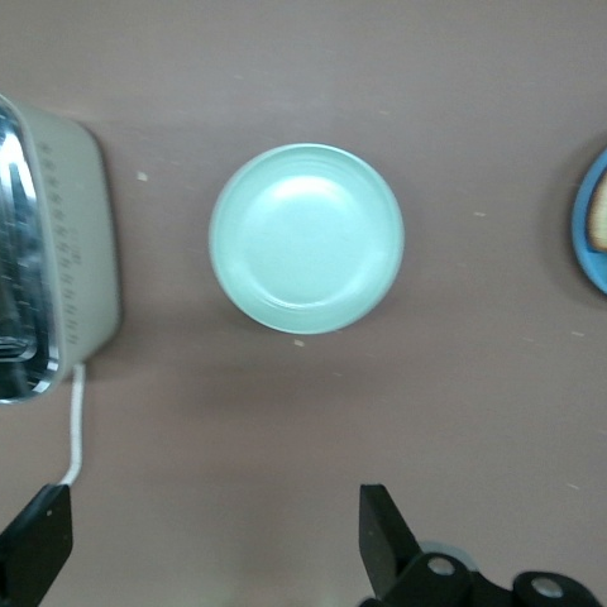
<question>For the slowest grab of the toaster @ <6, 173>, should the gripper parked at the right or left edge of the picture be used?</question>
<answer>right</answer>
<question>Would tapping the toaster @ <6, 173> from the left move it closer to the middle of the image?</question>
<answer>yes</answer>
